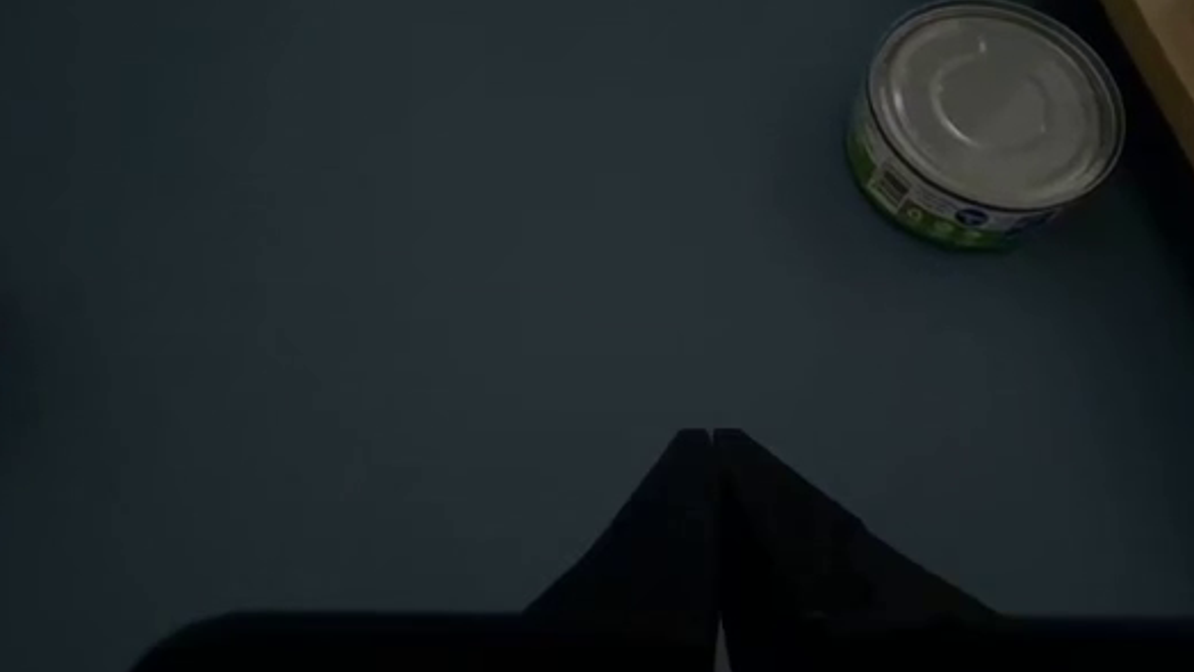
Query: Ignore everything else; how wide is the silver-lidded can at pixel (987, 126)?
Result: 3.2 inches, roughly.
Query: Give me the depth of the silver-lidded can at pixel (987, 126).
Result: Its depth is about 9.5 inches.
